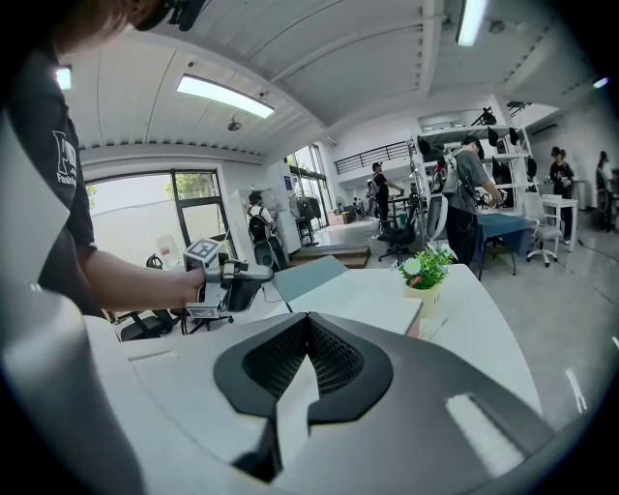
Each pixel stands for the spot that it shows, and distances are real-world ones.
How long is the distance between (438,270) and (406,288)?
97 mm

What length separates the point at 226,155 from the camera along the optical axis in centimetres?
260.3

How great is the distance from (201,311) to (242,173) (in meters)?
3.587

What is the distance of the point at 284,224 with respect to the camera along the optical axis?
3.444 m

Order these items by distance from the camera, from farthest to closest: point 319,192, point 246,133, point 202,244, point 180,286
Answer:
point 319,192, point 246,133, point 202,244, point 180,286

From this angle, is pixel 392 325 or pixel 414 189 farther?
pixel 414 189

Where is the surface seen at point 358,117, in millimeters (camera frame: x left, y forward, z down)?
(-890, 2165, -2318)

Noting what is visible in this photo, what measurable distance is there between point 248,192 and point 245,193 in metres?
0.075

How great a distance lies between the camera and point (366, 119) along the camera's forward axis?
2.220 metres

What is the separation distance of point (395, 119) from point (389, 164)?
233.9 cm

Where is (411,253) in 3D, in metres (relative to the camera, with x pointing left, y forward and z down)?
(-1.768, 2.260, 0.211)

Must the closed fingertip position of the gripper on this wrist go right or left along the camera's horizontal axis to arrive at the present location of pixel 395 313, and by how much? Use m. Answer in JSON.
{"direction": "right", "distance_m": 0.176}

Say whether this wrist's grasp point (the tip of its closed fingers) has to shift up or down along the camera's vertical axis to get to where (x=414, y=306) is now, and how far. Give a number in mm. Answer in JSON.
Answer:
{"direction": "down", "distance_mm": 81}

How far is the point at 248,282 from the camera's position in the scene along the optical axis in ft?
0.972

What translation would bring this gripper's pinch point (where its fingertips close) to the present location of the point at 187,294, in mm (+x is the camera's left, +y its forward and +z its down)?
(225, 112, 46)

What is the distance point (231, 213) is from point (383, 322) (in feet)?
10.319

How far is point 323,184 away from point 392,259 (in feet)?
13.675

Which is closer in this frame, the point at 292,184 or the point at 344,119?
the point at 344,119

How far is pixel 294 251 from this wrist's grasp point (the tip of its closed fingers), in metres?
3.619

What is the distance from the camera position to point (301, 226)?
14.295ft

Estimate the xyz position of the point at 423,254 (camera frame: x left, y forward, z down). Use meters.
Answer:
(-0.270, 0.300, 0.031)

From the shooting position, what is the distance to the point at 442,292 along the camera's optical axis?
0.357 meters

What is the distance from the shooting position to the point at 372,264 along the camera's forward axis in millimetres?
2382

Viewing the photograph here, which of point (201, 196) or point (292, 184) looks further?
point (292, 184)

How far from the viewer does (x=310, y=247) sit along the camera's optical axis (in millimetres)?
3798

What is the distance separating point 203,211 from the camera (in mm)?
2612

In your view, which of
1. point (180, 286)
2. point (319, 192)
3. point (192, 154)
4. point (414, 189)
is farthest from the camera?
point (319, 192)
